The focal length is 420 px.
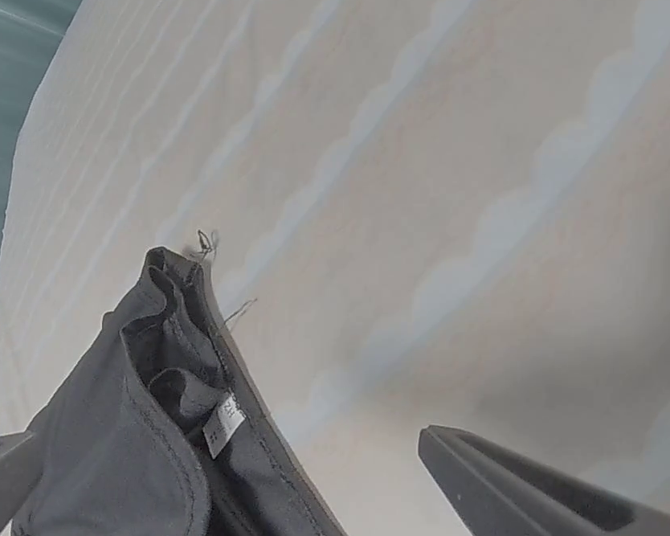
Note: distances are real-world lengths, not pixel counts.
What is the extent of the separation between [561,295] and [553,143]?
0.152 feet

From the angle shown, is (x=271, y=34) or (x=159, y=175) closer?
(x=271, y=34)

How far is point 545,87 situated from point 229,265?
161mm

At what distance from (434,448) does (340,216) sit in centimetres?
10.3

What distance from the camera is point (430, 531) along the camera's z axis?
124 millimetres

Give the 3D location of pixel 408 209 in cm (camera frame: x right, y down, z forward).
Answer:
(2.7, -2.1, 15.6)

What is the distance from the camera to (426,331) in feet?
0.466

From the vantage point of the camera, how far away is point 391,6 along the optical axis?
176 millimetres

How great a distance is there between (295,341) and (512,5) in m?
0.158

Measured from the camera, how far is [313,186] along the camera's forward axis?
0.615 ft

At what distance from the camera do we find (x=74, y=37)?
0.799 metres

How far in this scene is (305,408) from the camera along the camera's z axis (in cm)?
16.5

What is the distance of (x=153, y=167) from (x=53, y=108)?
0.666 meters

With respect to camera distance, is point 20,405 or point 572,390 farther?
point 20,405

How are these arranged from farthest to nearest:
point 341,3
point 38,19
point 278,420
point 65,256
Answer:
point 38,19, point 65,256, point 341,3, point 278,420

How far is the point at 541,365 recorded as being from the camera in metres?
0.118

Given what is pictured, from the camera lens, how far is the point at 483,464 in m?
0.082

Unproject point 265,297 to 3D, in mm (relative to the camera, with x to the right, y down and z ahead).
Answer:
(-32, 14, 192)

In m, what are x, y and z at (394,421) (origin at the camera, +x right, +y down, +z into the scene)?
(0.022, 0.052, 0.142)

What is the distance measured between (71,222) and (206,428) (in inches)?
14.31

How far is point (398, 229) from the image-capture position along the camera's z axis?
0.515 ft

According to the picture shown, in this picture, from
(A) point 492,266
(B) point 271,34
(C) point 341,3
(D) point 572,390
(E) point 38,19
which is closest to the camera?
(D) point 572,390

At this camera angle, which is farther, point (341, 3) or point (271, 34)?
point (271, 34)
